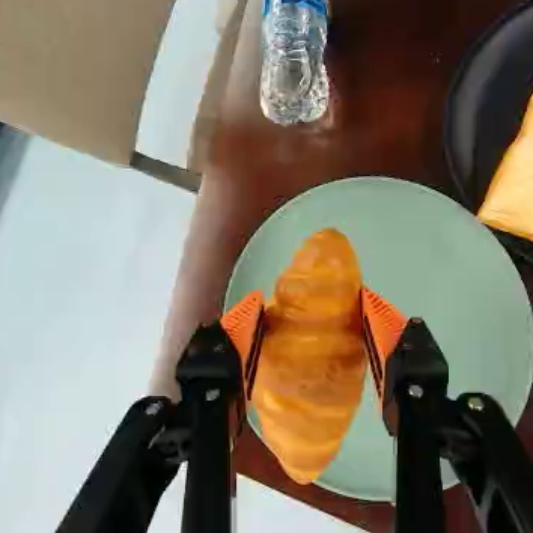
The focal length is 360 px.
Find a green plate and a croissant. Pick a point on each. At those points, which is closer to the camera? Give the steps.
Green plate: at (426, 253), depth ≈ 29.9 cm
Croissant: at (309, 378), depth ≈ 15.5 cm
Comparison: 15.5 < 29.9
Closer to the camera: croissant
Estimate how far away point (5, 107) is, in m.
0.498
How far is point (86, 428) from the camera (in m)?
1.256
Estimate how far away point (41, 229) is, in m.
1.489
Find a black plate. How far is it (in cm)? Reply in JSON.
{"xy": [497, 77], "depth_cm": 31.0}
